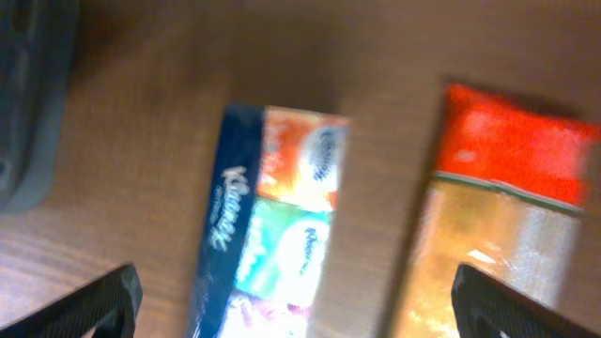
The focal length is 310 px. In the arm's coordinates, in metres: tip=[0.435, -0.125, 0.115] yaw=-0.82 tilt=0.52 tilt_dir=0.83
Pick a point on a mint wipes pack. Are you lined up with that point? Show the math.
Mint wipes pack: pixel (280, 150)
Going straight down, the gripper lands at: (303, 246)
Error right in the image ≈ -0.013 m
Error up in the image ≈ 0.050 m
Image right, in the arm's axes = (cos(yaw), sin(yaw)) = (cos(-0.82), sin(-0.82)) = (0.682, -0.731)
Image up, in the arm's axes = (-sin(yaw), cos(yaw)) = (0.731, 0.682)
Move = error right × image right + error up × image up = -0.013 × (0.682, -0.731) + 0.050 × (0.731, 0.682) = (0.028, 0.044) m
Target = tip + move = (0.435, -0.125) + (0.028, 0.044) = (0.463, -0.081) m
Distance to move = √(0.028² + 0.044²) = 0.052 m
Lined up (within 0.02 m)? 0.052 ≥ 0.02, so no
